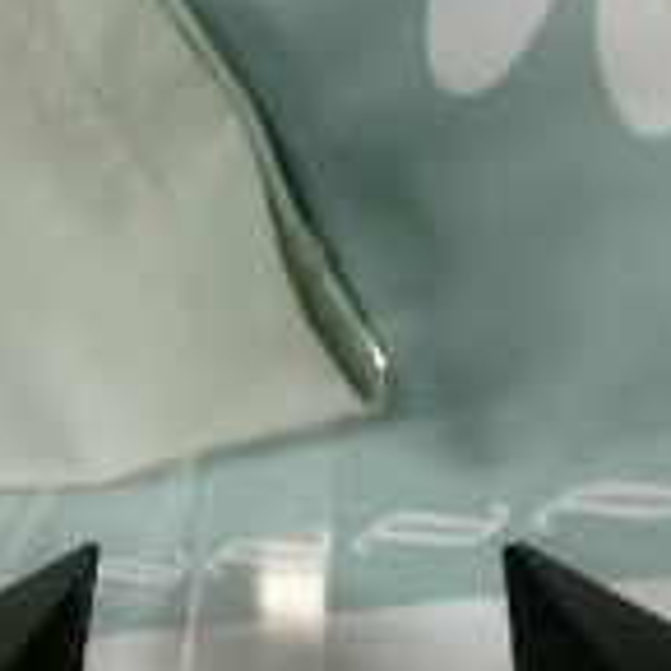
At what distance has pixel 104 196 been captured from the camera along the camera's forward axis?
0.180 m

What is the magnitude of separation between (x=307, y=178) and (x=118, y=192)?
0.034 m

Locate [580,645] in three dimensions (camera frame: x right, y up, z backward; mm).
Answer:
(37, -46, -159)

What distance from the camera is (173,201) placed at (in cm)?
17.6

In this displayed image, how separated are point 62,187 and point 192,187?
2.4cm

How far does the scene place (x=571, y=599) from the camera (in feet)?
0.550

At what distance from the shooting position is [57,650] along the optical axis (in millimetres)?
168

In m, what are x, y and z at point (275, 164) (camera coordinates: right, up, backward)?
(-0.009, 0.027, -0.166)

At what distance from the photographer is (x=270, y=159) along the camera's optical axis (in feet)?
0.542

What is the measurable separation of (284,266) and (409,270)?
0.86 inches

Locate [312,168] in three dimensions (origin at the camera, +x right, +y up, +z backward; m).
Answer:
(-0.004, 0.026, -0.166)

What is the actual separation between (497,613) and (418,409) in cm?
6.6

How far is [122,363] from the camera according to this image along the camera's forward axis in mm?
209

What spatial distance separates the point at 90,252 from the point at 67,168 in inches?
0.71

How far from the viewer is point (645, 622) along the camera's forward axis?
0.517ft

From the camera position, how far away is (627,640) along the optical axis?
150 millimetres

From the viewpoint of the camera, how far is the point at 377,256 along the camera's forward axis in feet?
0.575
